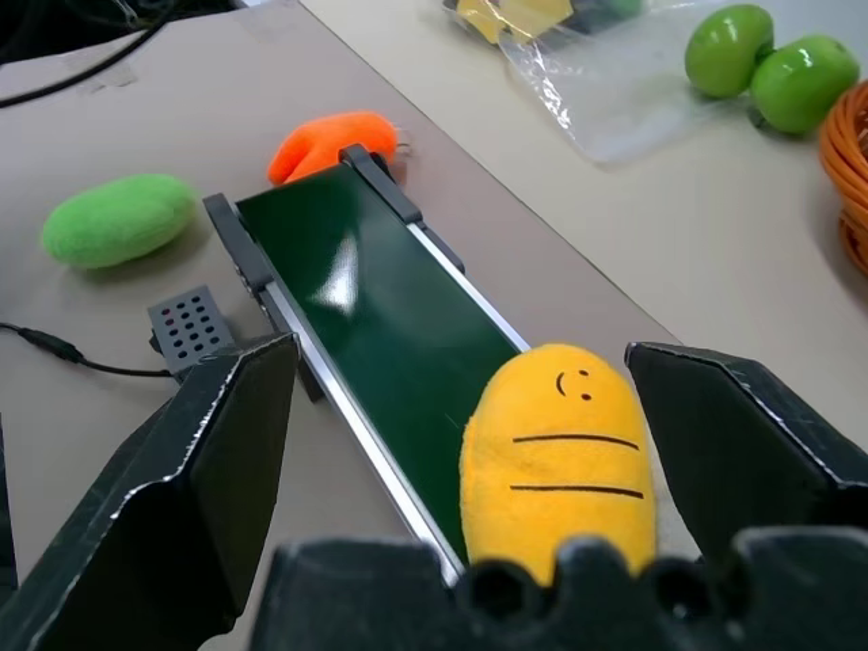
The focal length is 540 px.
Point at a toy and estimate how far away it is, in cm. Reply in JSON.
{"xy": [556, 468], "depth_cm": 16.6}
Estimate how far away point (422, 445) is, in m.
0.233
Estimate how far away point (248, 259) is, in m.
0.305
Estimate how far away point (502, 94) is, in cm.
53.6
